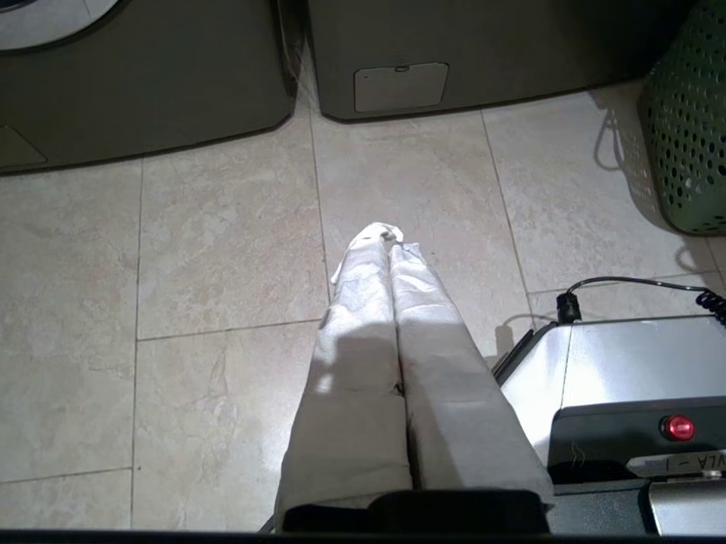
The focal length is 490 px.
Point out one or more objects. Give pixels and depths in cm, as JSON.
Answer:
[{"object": "red button", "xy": [677, 428], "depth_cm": 55.0}]

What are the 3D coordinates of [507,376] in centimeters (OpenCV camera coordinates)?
(16.7, 12.2, 58.0)

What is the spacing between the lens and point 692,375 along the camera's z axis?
0.574m

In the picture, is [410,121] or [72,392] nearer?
[72,392]

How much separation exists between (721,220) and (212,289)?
0.873 m

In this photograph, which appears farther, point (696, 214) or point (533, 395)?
point (696, 214)

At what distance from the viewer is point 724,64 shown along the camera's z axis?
0.731 m

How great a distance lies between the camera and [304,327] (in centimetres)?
86.7

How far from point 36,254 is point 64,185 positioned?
0.149m

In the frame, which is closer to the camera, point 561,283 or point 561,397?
point 561,397

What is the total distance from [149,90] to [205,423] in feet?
1.867

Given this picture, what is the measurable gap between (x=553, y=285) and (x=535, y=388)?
361 millimetres

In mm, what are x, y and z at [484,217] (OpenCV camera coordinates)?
(223, -100, 933)

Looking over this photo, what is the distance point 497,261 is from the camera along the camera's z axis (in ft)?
2.963

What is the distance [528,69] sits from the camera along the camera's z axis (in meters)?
0.925

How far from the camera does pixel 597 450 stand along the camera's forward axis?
0.559m

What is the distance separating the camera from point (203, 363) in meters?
0.849

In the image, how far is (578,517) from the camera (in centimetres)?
29.4
